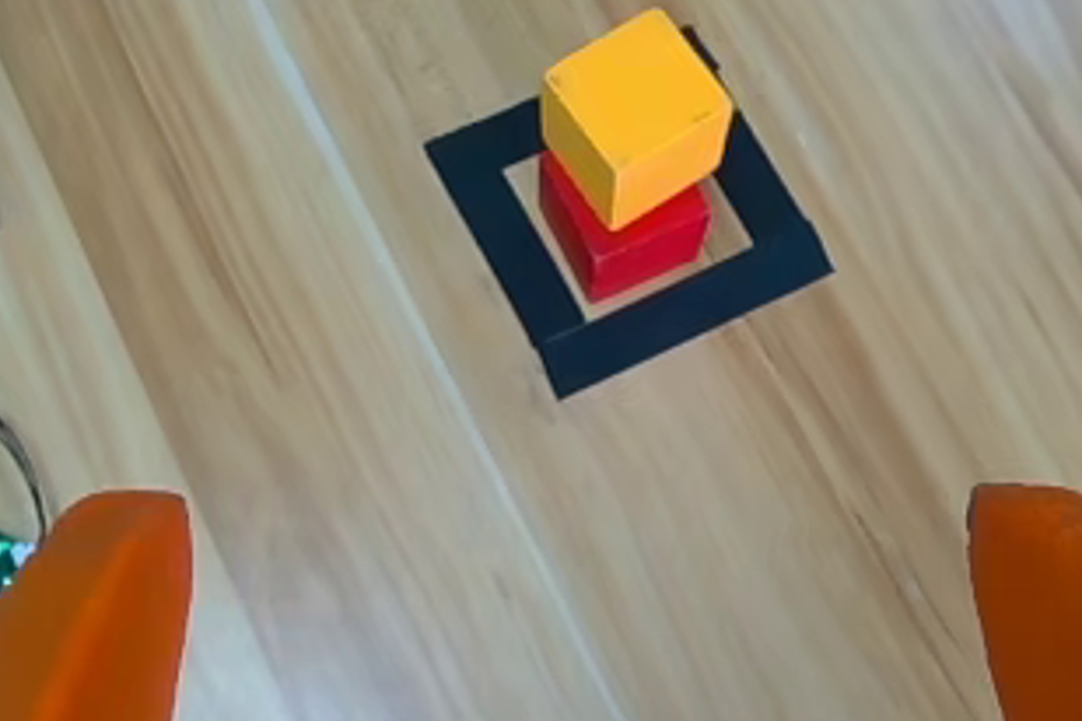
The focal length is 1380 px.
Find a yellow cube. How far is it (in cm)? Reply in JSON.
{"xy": [635, 113], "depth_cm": 38.2}
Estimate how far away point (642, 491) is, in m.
0.441
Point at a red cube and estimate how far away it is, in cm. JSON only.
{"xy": [663, 239], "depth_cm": 43.0}
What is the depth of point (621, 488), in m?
0.441
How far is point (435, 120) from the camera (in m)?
0.471
